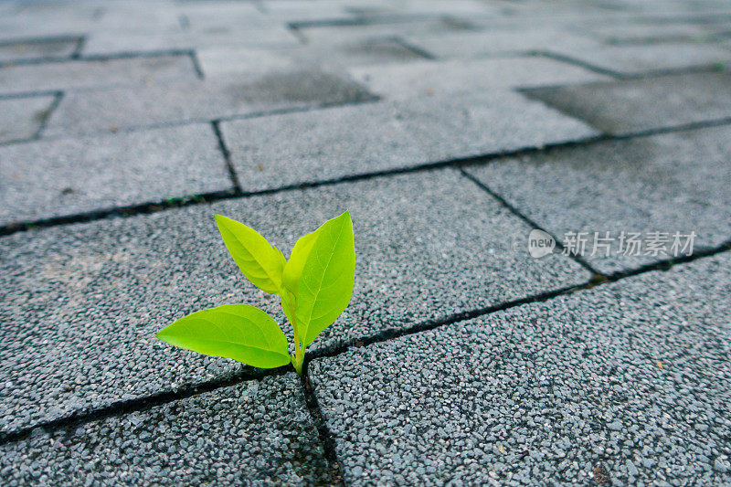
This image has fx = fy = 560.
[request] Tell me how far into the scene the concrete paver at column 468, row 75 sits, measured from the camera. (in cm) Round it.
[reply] The concrete paver at column 468, row 75 sits about 41 cm away.
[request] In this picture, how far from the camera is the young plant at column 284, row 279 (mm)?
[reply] It's roughly 136 mm from the lens.
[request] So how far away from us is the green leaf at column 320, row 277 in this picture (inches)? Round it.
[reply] It's roughly 6 in from the lens.
